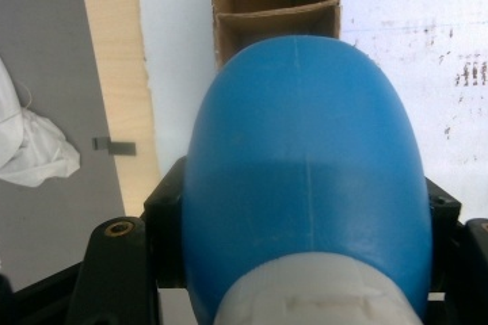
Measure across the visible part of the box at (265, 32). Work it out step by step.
True span ≈ 9.8 cm
Edge pixels: (214, 32), (338, 32)
Apparent span = 338 − 214 = 124 px
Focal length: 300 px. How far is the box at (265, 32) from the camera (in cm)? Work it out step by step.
Distance from the camera = focal length × true span ÷ apparent span = 300 × 9.8 ÷ 124 = 23.7 cm
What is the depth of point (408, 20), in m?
0.371
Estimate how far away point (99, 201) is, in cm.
121.2
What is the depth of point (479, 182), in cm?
42.6
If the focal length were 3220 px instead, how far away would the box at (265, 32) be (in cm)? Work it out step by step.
Distance from the camera = focal length × true span ÷ apparent span = 3220 × 9.8 ÷ 124 = 254.5 cm
